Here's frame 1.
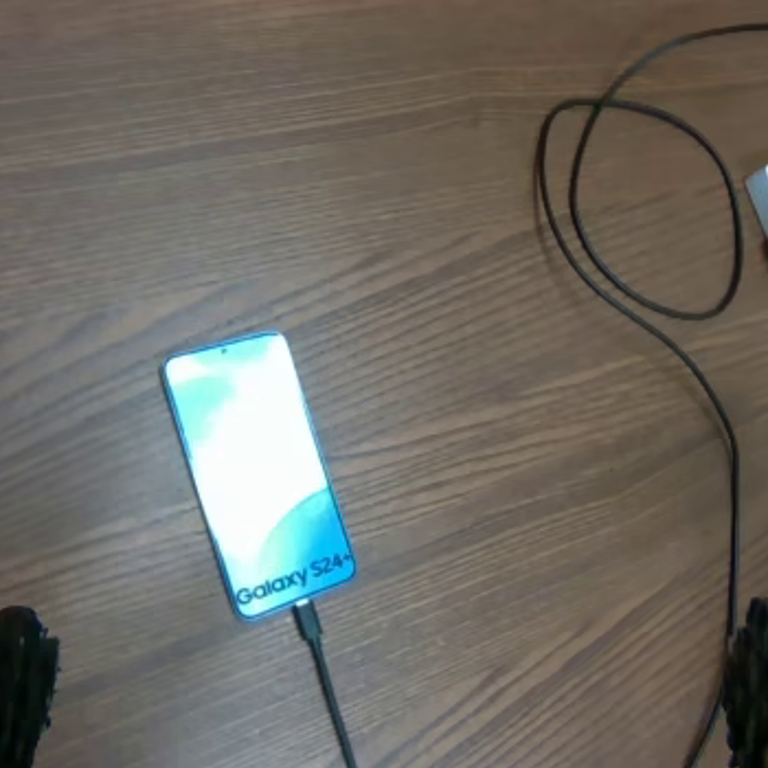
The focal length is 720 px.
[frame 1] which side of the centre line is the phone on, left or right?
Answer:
left
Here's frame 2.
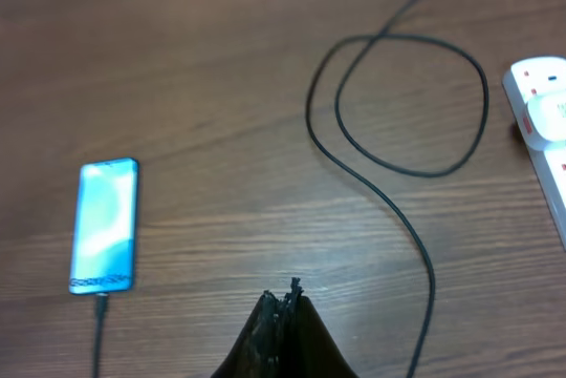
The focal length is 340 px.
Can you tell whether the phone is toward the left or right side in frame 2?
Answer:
left
